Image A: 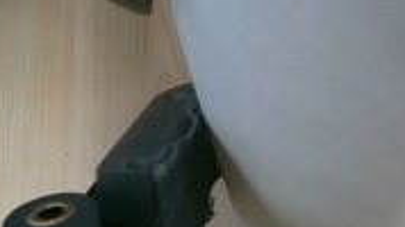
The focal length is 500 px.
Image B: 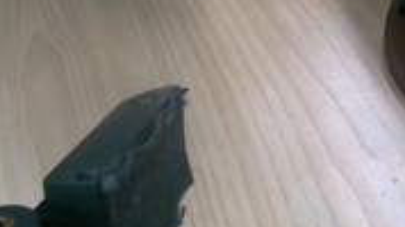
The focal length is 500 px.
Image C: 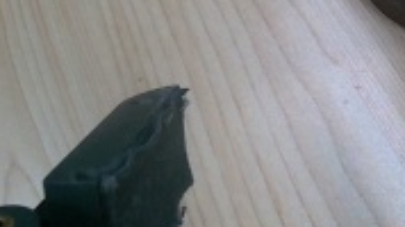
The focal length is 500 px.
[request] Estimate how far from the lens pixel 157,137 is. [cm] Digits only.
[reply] 8.5
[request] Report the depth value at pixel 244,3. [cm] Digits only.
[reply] 21.6
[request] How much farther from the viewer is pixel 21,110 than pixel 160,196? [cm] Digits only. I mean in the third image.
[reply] 13.1
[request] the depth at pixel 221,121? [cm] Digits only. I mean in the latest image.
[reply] 19.5
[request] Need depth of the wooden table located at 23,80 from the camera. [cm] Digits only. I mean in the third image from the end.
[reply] 28.6
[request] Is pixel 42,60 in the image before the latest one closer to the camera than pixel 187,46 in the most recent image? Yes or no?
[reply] no
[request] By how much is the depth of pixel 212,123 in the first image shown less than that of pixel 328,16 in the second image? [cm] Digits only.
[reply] 17.3
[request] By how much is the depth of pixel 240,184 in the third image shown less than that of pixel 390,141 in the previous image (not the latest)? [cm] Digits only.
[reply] 2.8
